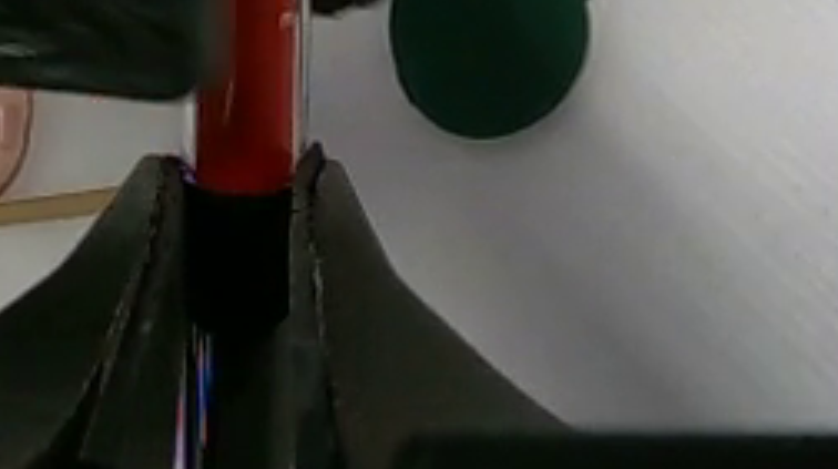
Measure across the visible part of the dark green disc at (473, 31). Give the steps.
True size ≈ 5.2 cm
Edges: (390, 31), (590, 31)
Apparent size = 590 - 390 = 200 px
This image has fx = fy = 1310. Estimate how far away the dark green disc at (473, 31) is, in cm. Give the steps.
Distance from the camera = focal length × true size / apparent size = 1310 × 5.2 / 200 = 34.1 cm
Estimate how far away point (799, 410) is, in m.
0.274
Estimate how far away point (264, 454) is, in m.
0.134
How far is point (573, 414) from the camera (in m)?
0.301
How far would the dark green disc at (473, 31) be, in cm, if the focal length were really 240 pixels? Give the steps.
Distance from the camera = focal length × true size / apparent size = 240 × 5.2 / 200 = 6.2 cm
